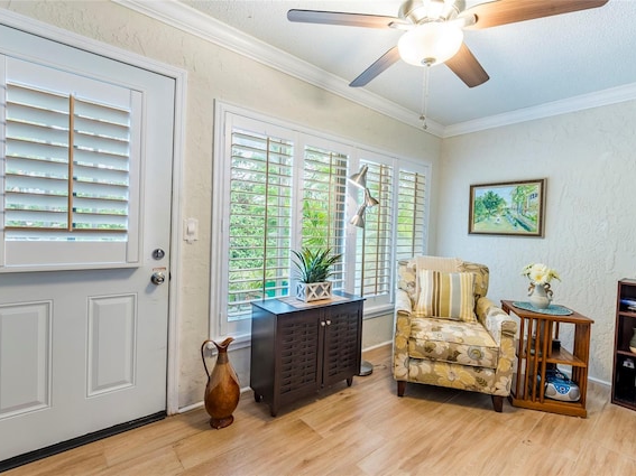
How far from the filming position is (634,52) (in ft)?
6.72

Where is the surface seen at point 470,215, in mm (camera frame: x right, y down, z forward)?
(1751, -256, 3532)

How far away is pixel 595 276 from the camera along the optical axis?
2.66 metres

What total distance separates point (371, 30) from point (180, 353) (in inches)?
93.8

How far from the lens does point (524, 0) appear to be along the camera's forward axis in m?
1.25

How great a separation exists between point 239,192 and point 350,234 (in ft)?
3.77

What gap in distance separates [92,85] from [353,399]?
98.0 inches

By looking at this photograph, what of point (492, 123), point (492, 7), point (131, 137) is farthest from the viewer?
point (492, 123)

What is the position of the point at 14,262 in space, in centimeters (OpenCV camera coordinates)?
(-142, 12, 150)

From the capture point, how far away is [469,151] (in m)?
3.58

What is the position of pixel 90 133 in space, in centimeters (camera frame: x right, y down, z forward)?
(-118, -54, 166)

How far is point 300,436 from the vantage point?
1.82m

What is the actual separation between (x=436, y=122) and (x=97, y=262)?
352 centimetres

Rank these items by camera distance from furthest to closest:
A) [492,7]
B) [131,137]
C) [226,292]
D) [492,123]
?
[492,123]
[226,292]
[131,137]
[492,7]

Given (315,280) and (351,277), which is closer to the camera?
(315,280)

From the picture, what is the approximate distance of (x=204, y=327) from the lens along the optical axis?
2098 mm

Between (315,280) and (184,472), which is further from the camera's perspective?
(315,280)

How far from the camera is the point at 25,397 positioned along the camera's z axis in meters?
1.58

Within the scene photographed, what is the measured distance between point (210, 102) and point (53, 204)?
41.6 inches

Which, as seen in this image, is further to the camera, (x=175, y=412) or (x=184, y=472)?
(x=175, y=412)

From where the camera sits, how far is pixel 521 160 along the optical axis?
3143 millimetres

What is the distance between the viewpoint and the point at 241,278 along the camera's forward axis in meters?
2.23

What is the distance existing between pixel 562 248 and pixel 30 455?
4.04 meters
